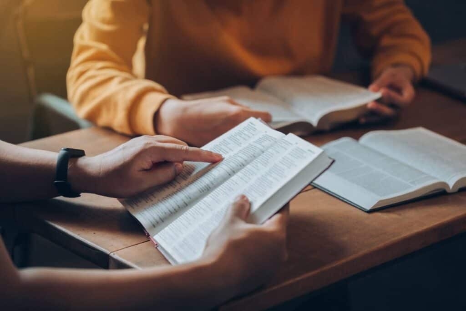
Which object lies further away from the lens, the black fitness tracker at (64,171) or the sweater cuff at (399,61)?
sweater cuff
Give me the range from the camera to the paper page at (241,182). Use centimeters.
91.3
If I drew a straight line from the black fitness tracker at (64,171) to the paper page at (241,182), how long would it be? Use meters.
0.208
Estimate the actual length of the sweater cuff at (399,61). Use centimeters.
8.9
